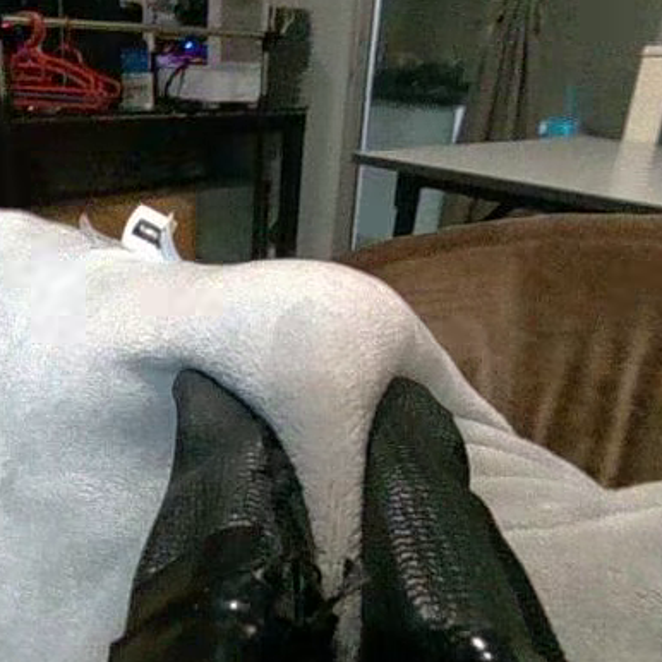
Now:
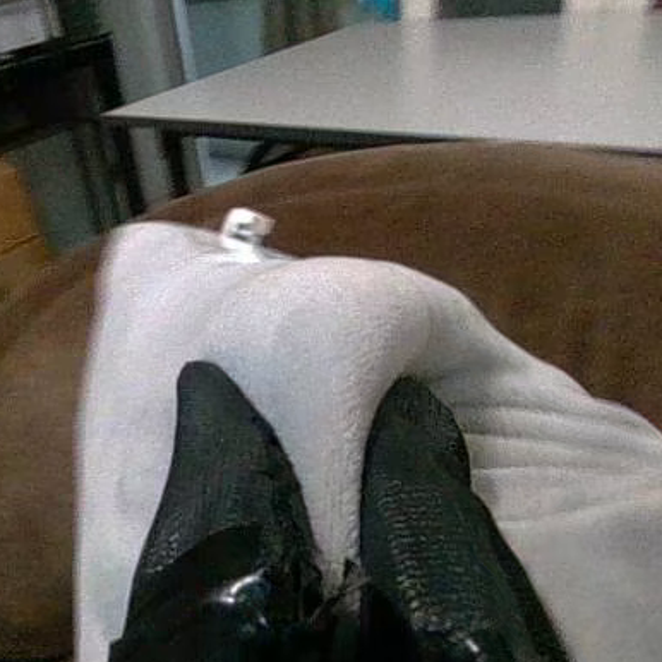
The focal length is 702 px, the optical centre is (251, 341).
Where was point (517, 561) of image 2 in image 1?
on the gripper
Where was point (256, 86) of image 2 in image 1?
[498, 158]
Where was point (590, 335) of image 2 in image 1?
out of view
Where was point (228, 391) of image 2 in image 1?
on the gripper
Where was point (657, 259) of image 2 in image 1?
out of view
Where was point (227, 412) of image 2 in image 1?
on the gripper
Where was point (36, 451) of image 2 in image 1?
hidden
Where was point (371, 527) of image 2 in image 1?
on the gripper
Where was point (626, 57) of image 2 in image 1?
out of view
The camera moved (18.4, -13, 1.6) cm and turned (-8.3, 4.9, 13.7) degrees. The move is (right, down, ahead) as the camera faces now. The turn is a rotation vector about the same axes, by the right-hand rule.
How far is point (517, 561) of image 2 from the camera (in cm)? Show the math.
Same point in image 1: it moves with the camera, so can't triangulate
Estimated depth ≈ 6.1 cm
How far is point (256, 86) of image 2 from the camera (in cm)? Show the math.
Same point in image 1: (498, 158)
Lens distortion: small
With the camera's turn undone = (498, 158) rotated by (8.3, -4.9, -13.7) degrees = (381, 2)
Parallax in x = 381 − 256 = 125 px
Pixels from centre = 381 − 251 = 130 px
Depth = (focal length × move right − pixels from centre × move ahead) ÷ parallax = (702 × 18.4 − 130 × 1.6) ÷ 125 = (12916.8 − 208) ÷ 125 = 12708.8 ÷ 125 = 101.7 cm
